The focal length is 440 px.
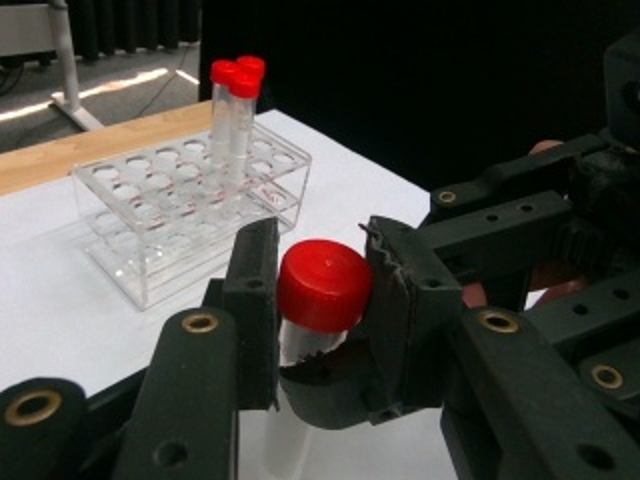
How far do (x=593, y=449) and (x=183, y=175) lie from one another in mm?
283

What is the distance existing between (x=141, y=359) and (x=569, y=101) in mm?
867

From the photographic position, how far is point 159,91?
1.929 m

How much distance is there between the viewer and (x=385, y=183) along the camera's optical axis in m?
0.479

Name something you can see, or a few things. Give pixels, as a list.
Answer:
- red cap (325, 283)

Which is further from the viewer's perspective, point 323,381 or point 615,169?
point 615,169

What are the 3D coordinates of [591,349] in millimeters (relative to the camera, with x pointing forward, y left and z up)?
(106, -63, -25)

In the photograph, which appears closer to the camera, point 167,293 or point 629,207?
point 629,207

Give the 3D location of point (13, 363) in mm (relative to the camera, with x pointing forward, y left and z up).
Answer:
(234, 177, -71)

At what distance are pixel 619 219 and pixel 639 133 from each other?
0.027 metres

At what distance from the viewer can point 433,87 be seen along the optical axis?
100.7 centimetres

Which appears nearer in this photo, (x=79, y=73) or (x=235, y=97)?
(x=235, y=97)

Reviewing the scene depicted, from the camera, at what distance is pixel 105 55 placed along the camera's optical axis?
209.1 cm

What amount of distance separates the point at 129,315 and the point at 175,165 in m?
0.108

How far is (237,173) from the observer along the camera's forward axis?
0.310 m

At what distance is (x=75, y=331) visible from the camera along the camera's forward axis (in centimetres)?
25.9

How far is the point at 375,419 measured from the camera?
0.371 feet

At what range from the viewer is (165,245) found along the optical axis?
0.319 metres
